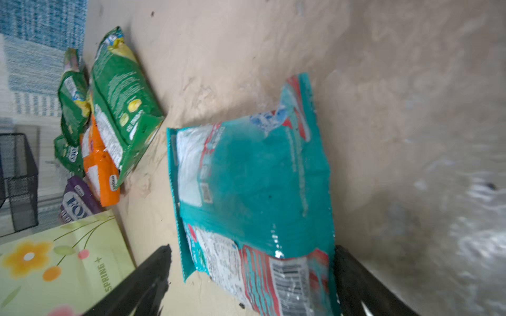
Prompt: When handing tools across in bottom-to-top image order, which of the green packet at <72, 89> or the orange snack passes over first?
Response: the orange snack

Prompt: Dragging the green packet at <72, 89> to the left in the image: toward the centre or away from the centre?
Response: away from the centre

Prompt: Should the operator aim the camera further right or left to frame the orange snack in the middle?
Response: left

Prompt: To drag the green packet at <72, 89> toward the middle of the image, which side of it do you hold, left or right?
Response: right

Prompt: If the image were flipped top to bottom before planning, on which side, right or left, would the purple packet at <79, 204> appear?
Response: left

